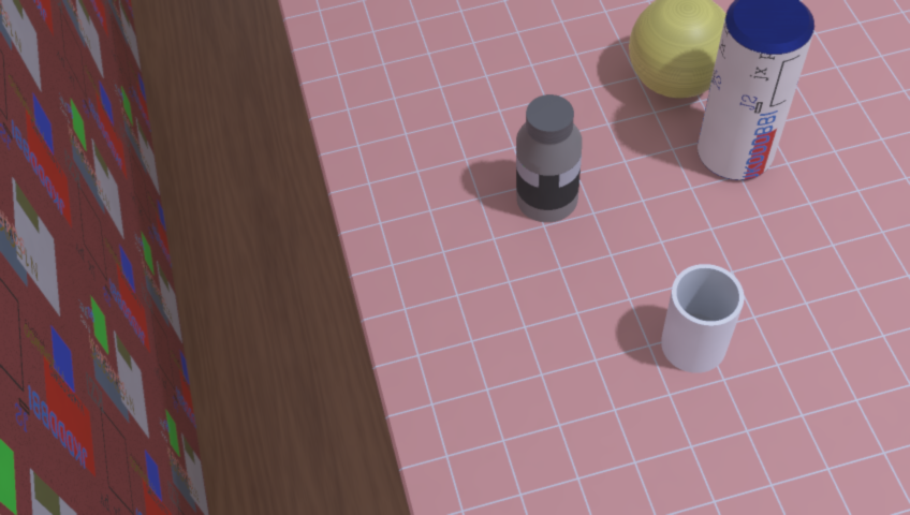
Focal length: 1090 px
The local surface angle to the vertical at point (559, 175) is 0 degrees.
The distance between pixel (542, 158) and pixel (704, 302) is 136 millimeters.
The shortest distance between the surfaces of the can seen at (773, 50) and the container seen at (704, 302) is 110 millimeters.
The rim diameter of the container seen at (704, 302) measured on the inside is 36 millimeters.
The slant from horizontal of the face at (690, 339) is 90 degrees.
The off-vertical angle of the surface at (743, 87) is 0 degrees.
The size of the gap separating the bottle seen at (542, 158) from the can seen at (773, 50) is 90 millimeters.
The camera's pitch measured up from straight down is 33 degrees.
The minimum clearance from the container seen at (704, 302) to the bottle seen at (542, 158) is 104 millimeters.
